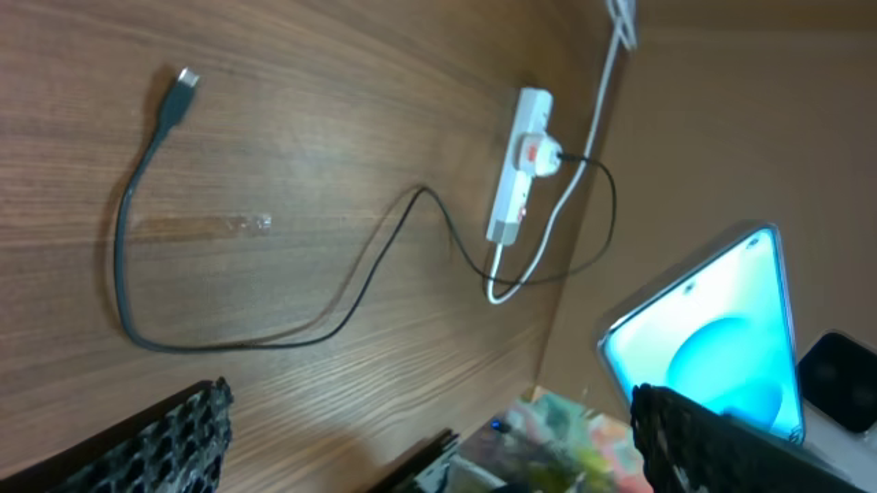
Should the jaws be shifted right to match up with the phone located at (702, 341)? Yep
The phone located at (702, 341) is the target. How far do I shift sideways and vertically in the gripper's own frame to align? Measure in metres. To line the gripper up with the phone located at (702, 341) in its own frame, it should move 0.099 m right and 0.032 m down.
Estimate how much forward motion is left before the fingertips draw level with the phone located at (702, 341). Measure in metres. Only counting the approach direction, the phone located at (702, 341) is forward of the fingertip plane by 0.062 m.
